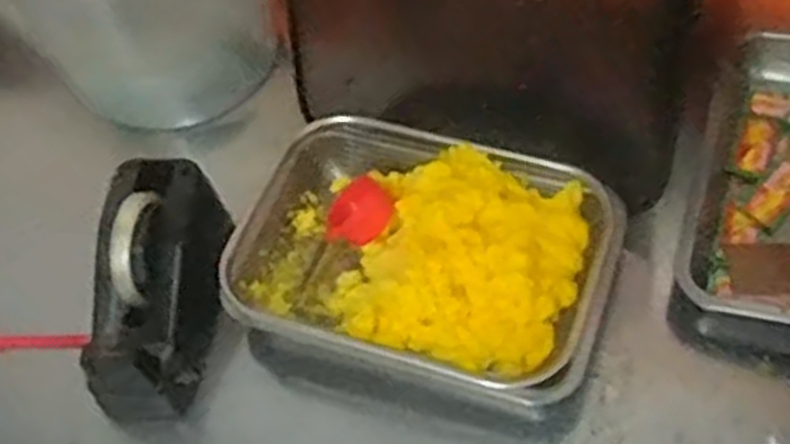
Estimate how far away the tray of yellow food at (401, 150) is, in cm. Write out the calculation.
Edge pixels: (251, 206), (606, 311)
Real size ≈ 31.1 cm
Size in pixels = √((606 − 251)² + (311 − 206)²) = 370 px
Focal length ≈ 990 px
Depth = focal length × real size ÷ size in pixels = 990 × 31.1 ÷ 370 = 83.2 cm
